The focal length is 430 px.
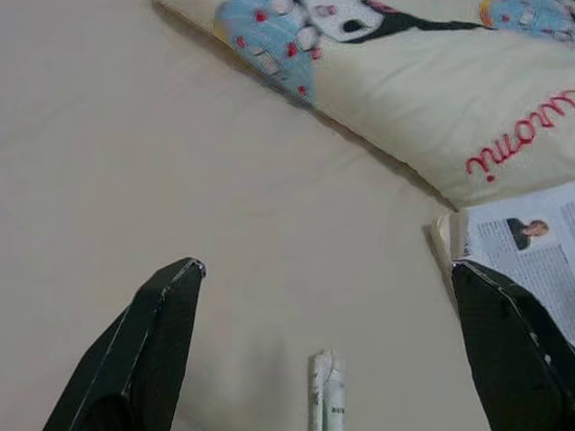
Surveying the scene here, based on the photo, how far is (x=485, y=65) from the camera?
40.5cm

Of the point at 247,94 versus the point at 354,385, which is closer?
the point at 354,385

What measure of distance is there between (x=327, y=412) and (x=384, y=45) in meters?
0.345

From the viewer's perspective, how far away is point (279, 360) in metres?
0.348

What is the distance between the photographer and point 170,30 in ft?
1.832

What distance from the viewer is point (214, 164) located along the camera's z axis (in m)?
0.449

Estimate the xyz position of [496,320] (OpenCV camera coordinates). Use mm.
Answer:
(44, 22, 87)

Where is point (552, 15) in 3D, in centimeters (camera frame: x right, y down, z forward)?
(36.9, -27.9, 57.8)

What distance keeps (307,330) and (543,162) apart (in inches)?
10.41

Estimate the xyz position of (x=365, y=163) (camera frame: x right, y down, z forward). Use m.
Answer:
(0.086, -0.057, 0.466)

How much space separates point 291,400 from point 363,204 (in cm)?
20.3

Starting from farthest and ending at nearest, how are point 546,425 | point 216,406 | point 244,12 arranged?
point 244,12
point 216,406
point 546,425

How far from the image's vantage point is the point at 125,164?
0.441m

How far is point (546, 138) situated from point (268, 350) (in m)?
0.312

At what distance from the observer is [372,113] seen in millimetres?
436

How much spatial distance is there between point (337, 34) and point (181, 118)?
19.2cm

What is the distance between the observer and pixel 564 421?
6.5 centimetres

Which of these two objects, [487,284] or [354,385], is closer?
[487,284]

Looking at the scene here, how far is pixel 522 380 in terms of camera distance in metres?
0.076

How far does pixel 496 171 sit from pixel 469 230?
6.3cm

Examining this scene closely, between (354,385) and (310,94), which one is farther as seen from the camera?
(310,94)

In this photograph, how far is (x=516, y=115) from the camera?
15.18 inches

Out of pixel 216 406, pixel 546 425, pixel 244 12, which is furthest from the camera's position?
pixel 244 12
